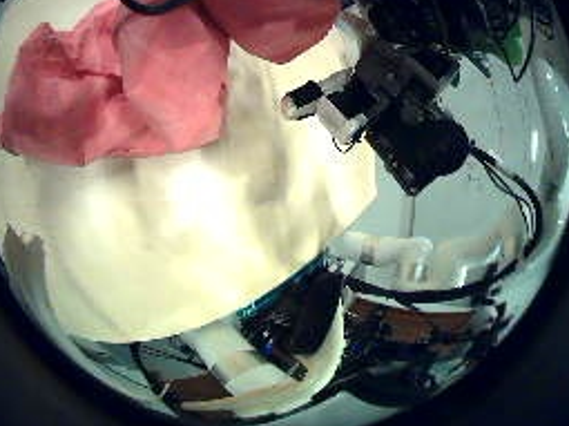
Let me know the depth of point [333, 43]. ~14.5 inches
Which of these two is further from the camera: point [230, 241], point [210, 181]? point [230, 241]
What distance separates point [215, 221] from the camera? ~10.0 inches
between point [190, 190] and point [409, 181] which is further from camera point [190, 190]
What's the distance from my viewpoint to point [416, 204]? ~41.4 inches
